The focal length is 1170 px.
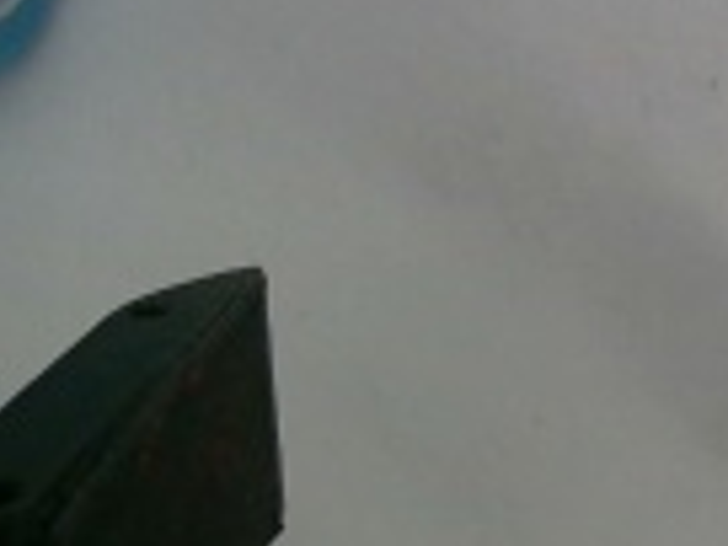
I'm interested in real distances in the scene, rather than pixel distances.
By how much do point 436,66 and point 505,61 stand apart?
0.034 feet

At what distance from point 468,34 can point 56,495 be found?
0.12 meters

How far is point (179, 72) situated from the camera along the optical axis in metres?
0.18

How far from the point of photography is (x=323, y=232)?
181 mm

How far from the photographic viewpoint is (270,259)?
18.4 cm

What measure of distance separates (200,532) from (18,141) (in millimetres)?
116

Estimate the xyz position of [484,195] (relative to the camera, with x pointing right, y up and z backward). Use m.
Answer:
(0.019, 0.012, -0.175)

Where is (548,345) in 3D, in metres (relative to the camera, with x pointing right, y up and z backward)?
(0.029, -0.011, -0.176)

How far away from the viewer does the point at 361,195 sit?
179 mm

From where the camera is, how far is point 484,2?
0.17 metres

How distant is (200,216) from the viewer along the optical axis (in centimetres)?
18.5

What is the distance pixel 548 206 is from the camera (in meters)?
0.17

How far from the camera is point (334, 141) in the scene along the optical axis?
0.589 feet

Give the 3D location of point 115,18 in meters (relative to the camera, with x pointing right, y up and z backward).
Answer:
(-0.036, 0.038, -0.185)

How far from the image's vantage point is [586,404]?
176 mm
